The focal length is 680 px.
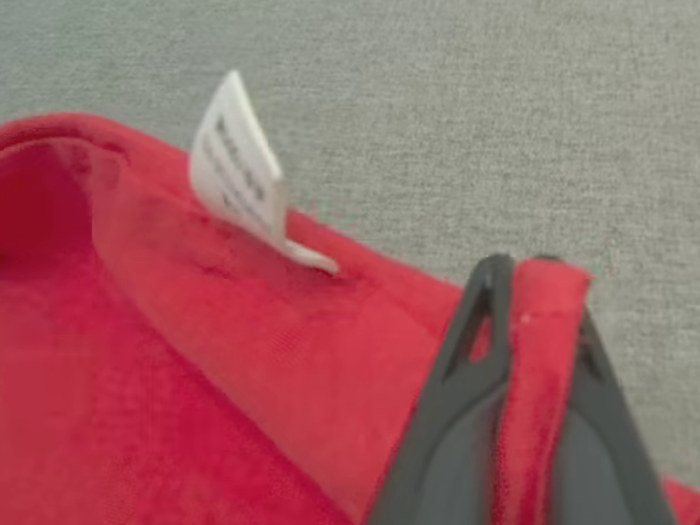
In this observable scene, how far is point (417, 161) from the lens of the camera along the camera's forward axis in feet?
0.59

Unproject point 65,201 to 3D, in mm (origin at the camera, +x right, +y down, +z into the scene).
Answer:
(-57, -13, 156)

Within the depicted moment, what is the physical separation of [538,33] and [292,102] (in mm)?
80

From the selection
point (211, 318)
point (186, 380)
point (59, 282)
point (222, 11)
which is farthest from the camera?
point (222, 11)

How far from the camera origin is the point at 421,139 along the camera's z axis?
18.4 cm

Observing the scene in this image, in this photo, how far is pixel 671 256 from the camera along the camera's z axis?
14.0 cm

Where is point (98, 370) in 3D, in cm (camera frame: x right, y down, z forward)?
(-5.0, 2.2, 15.6)

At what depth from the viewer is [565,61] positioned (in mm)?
193

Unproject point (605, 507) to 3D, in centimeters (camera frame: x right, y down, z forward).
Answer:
(2.3, 2.3, 6.0)

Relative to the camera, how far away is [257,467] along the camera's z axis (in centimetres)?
13.3

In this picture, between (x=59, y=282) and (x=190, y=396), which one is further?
(x=59, y=282)

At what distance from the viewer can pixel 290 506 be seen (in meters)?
0.13

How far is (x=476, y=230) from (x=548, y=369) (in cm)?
8.8

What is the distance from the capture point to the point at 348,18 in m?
0.24

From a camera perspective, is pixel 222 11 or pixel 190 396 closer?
pixel 190 396

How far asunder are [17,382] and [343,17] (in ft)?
0.49

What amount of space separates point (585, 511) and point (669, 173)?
0.12 metres

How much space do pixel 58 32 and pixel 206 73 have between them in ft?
0.25

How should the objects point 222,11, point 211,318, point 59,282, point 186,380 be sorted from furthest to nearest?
1. point 222,11
2. point 59,282
3. point 186,380
4. point 211,318

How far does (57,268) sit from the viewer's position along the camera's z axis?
0.565ft

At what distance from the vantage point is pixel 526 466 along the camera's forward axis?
2.80 inches

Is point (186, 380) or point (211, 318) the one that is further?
point (186, 380)

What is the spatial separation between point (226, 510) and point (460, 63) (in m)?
0.14
